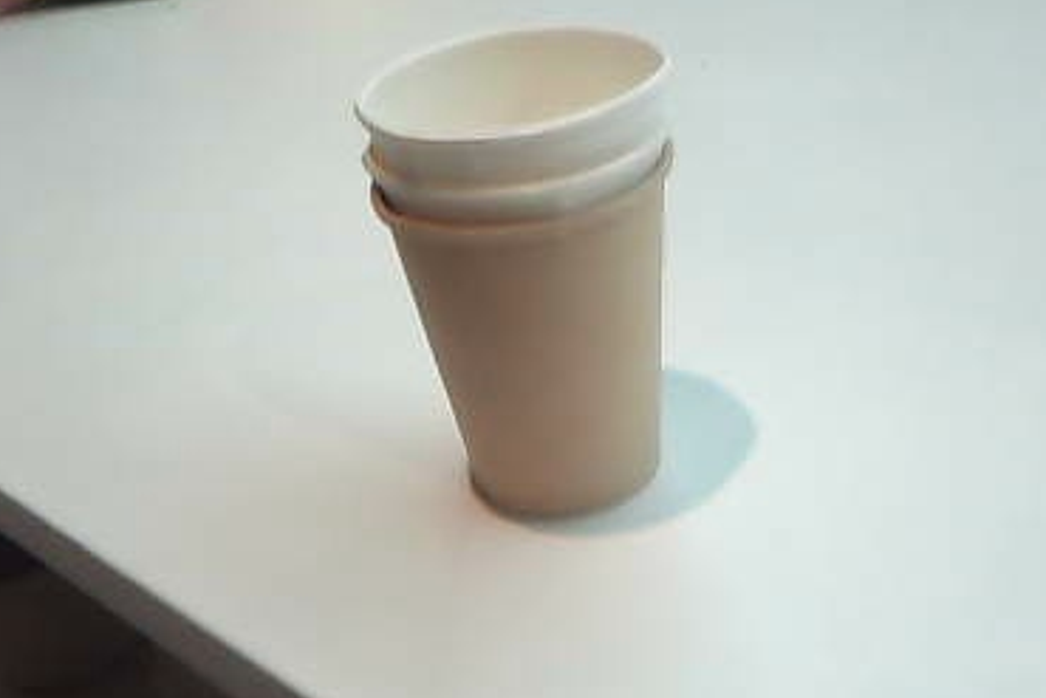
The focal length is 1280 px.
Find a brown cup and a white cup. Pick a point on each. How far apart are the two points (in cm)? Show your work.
Brown cup: pixel (538, 312), depth ≈ 30.2 cm
White cup: pixel (501, 137), depth ≈ 27.8 cm
Difference in the image plane ≈ 3.8 cm
Depth difference = 30.2 - 27.8 = 2.4 cm
Distance = √(difference in the image plane² + depth difference²) = √(3.8² + 2.4²) = 4.5 cm
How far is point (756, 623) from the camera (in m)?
0.302
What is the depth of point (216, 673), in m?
0.333
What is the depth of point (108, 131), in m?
0.665
